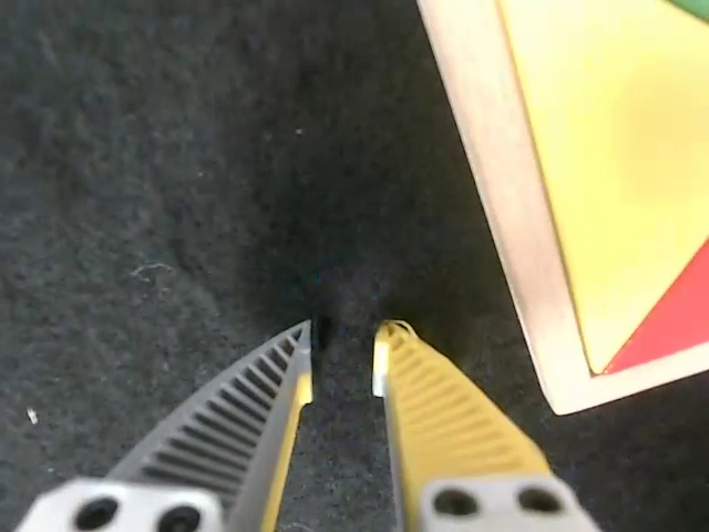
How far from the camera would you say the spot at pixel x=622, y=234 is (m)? Roughly 0.106 m.
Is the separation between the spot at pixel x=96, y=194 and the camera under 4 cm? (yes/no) No.
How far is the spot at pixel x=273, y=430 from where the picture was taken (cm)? Roughly 9.3 cm.
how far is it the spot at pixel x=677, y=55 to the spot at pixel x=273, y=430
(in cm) Roughly 9.9 cm.
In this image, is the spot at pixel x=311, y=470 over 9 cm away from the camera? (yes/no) Yes.
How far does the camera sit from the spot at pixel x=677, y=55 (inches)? Roughly 3.5 in.
